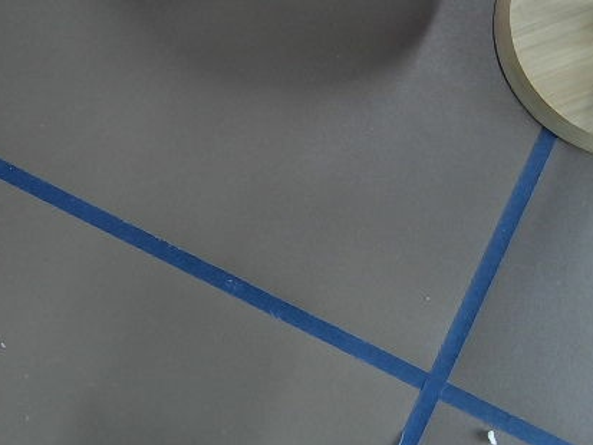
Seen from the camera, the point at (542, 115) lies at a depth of 0.377 meters.
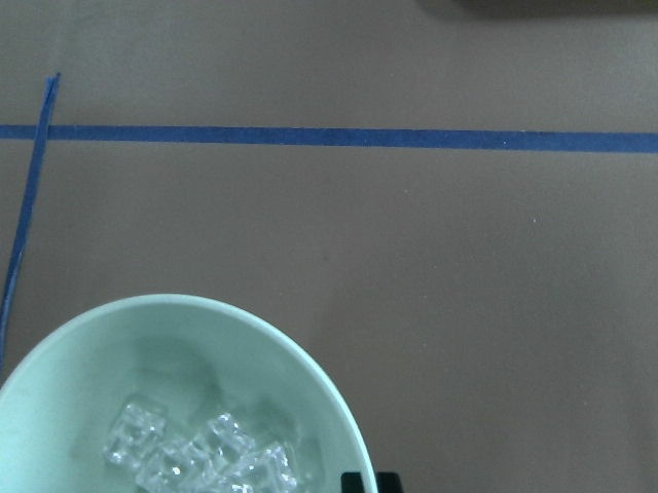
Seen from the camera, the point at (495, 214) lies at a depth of 0.234 meters.
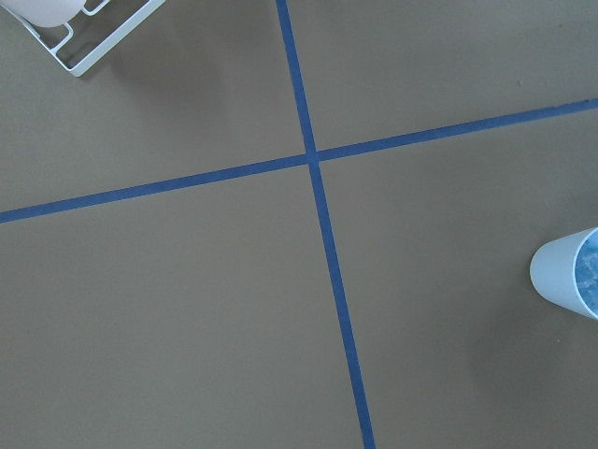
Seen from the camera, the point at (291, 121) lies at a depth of 0.406 meters.
